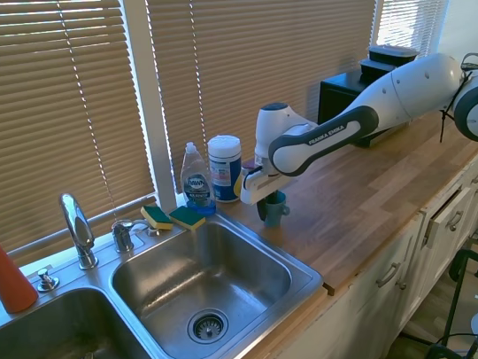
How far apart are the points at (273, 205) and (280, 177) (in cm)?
9.4
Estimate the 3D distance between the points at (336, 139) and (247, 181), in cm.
27.3
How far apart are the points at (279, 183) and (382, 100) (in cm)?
39.8
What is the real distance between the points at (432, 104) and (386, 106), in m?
0.084
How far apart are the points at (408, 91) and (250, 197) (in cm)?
45.0
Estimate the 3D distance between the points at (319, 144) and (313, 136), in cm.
2.1
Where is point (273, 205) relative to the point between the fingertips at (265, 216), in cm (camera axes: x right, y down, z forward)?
2.1, -3.6, -1.6
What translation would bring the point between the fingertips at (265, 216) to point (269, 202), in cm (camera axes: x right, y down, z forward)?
1.0, -4.4, -1.4
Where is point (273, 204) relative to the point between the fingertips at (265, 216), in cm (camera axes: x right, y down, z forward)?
2.0, -3.9, -1.8
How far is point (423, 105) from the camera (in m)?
0.694
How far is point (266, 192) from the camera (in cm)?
98.6
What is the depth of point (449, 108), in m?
0.700
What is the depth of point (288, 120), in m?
0.875
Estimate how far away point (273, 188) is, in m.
1.002
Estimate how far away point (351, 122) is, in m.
0.725
